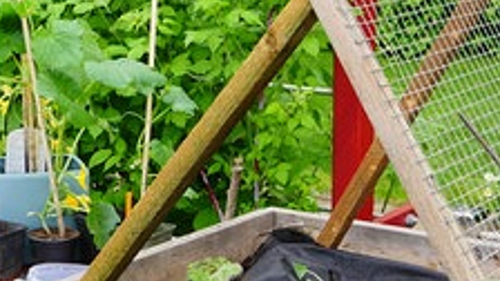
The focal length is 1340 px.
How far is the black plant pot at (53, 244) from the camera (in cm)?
264.1
